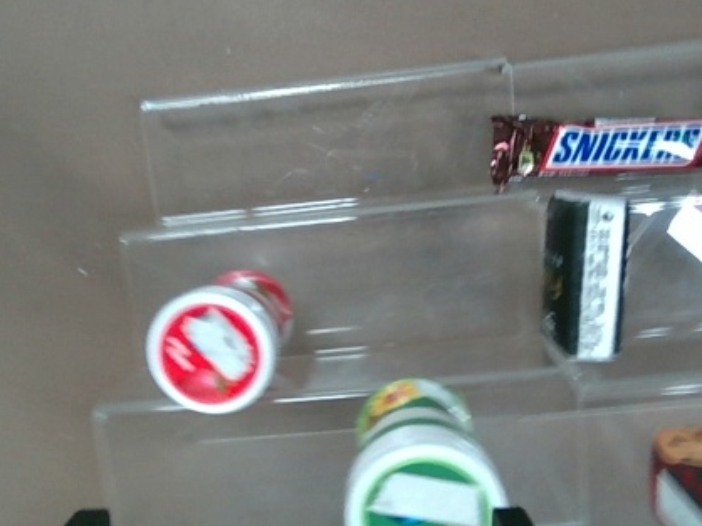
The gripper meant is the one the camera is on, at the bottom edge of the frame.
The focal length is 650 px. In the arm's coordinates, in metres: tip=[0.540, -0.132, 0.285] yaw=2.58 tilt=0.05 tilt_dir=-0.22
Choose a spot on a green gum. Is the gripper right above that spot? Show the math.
Green gum: pixel (420, 501)
Where the gripper would land: (353, 308)
Error right in the picture ≈ 0.031 m
Error up in the picture ≈ -0.027 m
Picture right, in the arm's axes = (cos(yaw), sin(yaw)) = (cos(2.58), sin(2.58)) = (-0.846, 0.533)
Picture up, in the arm's axes = (-sin(yaw), cos(yaw)) = (-0.533, -0.846)
Move = error right × picture right + error up × picture up = 0.031 × (-0.846, 0.533) + (-0.027) × (-0.533, -0.846) = (-0.012, 0.039) m
Goal = tip + move = (0.540, -0.132) + (-0.012, 0.039) = (0.528, -0.093) m
Length of the move = √((-0.012)² + 0.039²) = 0.041 m
Lined up (within 0.02 m)? 0.041 ≥ 0.02, so no
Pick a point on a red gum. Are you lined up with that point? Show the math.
Red gum: pixel (214, 343)
Where the gripper would land: (353, 308)
Error right in the picture ≈ -0.053 m
Error up in the picture ≈ 0.014 m (measured in the arm's xy plane; from this camera angle, the point appears below the landing spot)
Picture right, in the arm's axes = (cos(yaw), sin(yaw)) = (cos(2.58), sin(2.58)) = (-0.846, 0.533)
Picture up, in the arm's axes = (-sin(yaw), cos(yaw)) = (-0.533, -0.846)
Move = error right × picture right + error up × picture up = -0.053 × (-0.846, 0.533) + 0.014 × (-0.533, -0.846) = (0.037, -0.040) m
Goal = tip + move = (0.540, -0.132) + (0.037, -0.040) = (0.577, -0.172) m
Length of the move = √(0.037² + (-0.040)²) = 0.054 m
Lined up (within 0.02 m)? 0.054 ≥ 0.02, so no
